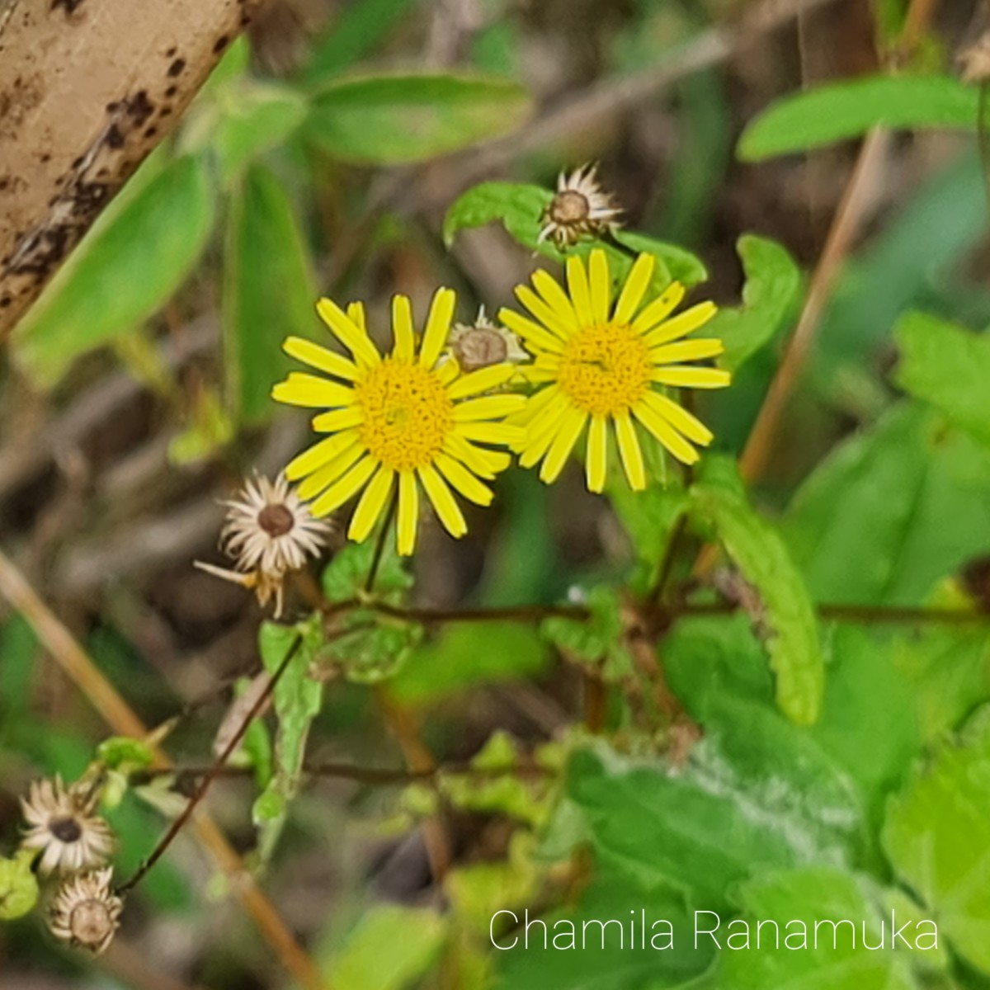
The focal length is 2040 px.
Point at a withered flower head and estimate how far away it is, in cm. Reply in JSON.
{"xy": [64, 828], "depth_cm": 15.4}
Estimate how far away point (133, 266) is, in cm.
20.4
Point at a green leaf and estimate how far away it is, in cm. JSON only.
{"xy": [711, 811], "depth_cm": 17.7}
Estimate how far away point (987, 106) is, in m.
0.187
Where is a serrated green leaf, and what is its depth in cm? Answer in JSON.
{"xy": [770, 588], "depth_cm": 16.3}
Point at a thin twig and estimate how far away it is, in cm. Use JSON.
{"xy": [212, 771], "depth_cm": 15.9}
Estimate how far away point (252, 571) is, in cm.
15.5
